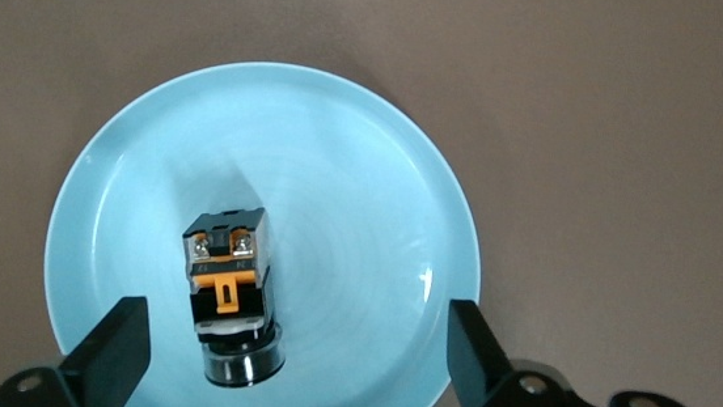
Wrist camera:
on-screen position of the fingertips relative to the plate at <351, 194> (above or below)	Below
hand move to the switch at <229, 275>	Left by 3 cm, up by 0 cm, forward by 3 cm
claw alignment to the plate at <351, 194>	Right by 2 cm, up by 3 cm
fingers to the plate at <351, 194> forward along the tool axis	7 cm
